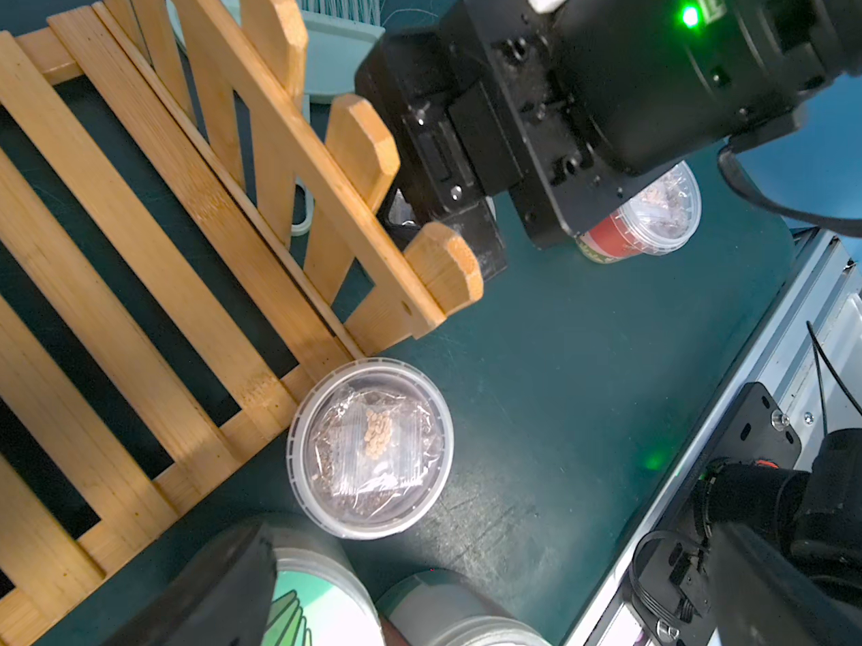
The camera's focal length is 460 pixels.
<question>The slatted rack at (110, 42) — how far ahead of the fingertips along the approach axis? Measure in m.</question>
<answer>About 0.183 m</answer>
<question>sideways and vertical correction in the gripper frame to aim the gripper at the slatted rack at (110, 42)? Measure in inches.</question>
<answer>Left by 7.2 in, then up by 3.2 in</answer>
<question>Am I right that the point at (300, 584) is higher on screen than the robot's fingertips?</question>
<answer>No</answer>
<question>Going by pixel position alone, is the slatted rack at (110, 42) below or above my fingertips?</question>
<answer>Above</answer>
